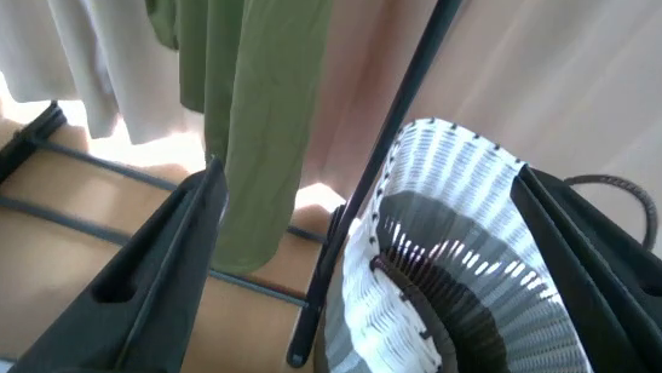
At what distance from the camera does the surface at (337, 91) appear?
about 76.1 cm
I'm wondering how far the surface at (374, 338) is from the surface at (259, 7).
about 35.6 cm
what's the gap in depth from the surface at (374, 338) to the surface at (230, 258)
about 7.2 cm
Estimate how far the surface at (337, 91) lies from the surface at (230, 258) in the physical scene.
about 39.4 cm
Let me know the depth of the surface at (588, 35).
about 57.6 cm
